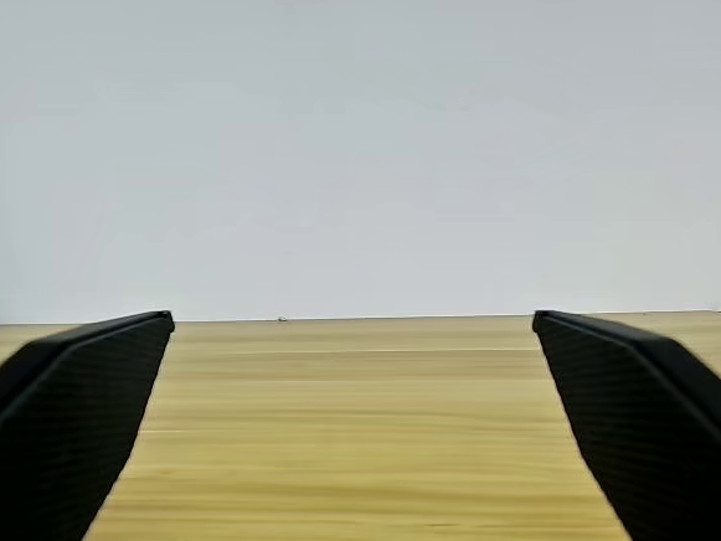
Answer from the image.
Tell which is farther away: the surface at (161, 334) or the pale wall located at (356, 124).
pale wall located at (356, 124)

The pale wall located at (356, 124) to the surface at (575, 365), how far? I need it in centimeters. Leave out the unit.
63.5

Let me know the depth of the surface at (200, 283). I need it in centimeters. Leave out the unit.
72.0

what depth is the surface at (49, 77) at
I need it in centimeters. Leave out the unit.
67.0

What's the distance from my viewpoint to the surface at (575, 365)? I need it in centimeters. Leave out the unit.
7.9

